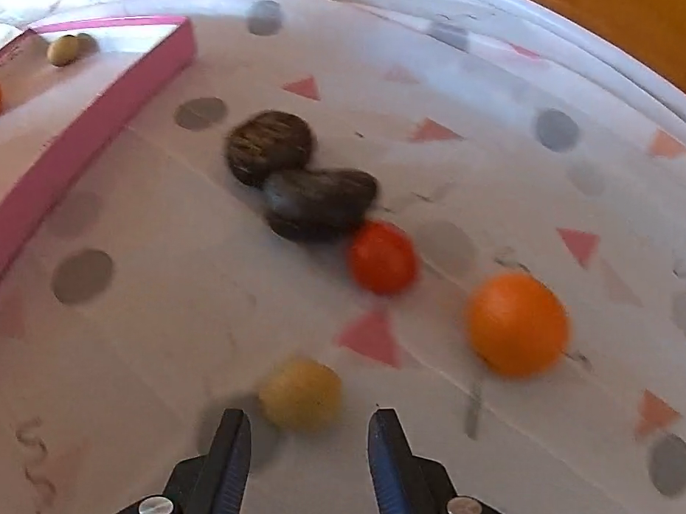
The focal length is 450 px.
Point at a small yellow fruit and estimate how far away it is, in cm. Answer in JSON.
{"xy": [302, 395], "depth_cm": 14.6}
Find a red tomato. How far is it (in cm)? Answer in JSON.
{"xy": [383, 257], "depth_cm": 17.4}
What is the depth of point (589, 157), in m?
0.23
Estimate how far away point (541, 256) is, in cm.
20.2
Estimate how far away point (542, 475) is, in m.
0.15
